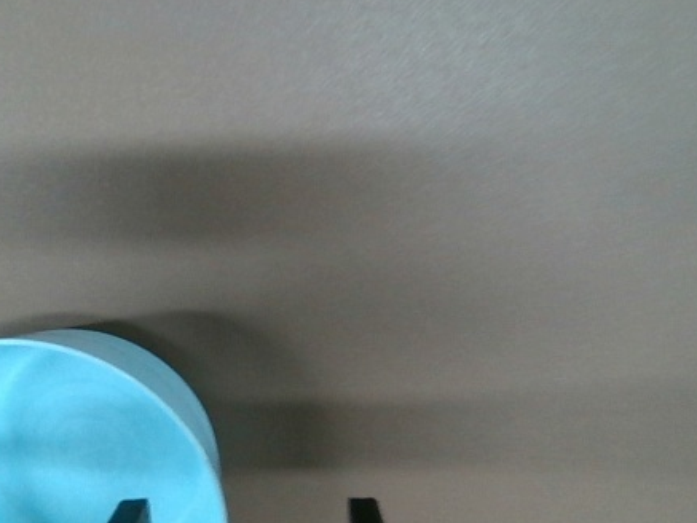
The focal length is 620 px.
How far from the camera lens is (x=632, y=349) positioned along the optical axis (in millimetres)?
216

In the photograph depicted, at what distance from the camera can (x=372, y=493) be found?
0.225 m

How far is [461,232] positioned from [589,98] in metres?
0.055

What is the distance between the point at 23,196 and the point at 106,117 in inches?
1.60

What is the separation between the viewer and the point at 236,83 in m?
0.199

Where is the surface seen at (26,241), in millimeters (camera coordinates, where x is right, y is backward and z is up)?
(-112, -206, 7)

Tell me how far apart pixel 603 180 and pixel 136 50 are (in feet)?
0.506

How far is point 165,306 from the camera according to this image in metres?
0.212

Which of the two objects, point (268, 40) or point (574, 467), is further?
point (574, 467)

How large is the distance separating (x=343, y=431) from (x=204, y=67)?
0.436ft

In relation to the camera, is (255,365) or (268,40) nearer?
(268,40)

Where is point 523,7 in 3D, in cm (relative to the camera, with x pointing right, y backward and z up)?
(5.2, -19.5, 7.6)

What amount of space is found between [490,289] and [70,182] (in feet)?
0.479

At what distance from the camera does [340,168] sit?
0.669 feet

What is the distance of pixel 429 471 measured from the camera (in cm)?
22.4

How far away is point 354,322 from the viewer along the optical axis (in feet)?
0.700

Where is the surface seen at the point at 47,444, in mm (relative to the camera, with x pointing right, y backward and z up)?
(-113, -218, -69)

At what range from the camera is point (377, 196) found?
0.675 feet

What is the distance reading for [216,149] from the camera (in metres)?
0.202

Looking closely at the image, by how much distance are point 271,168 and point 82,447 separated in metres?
0.125

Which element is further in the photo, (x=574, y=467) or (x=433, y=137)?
(x=574, y=467)
